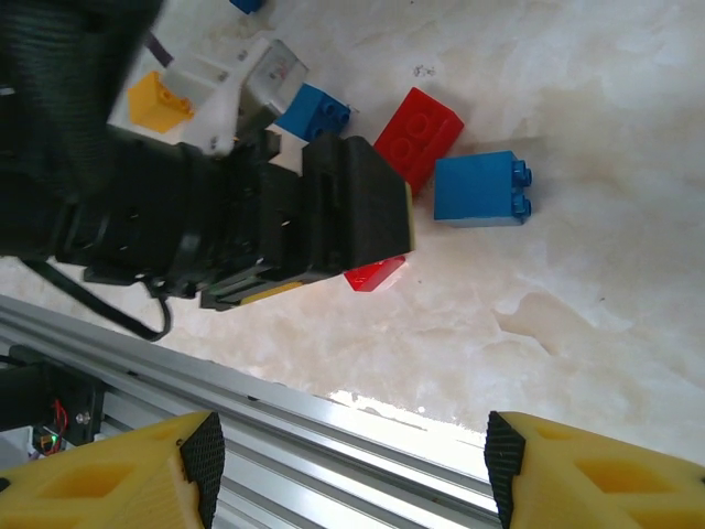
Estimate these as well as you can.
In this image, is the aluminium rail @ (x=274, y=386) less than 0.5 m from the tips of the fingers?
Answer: Yes.
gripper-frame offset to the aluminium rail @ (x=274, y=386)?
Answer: Left: 0.056 m, down: 0.140 m and forward: 0.177 m.
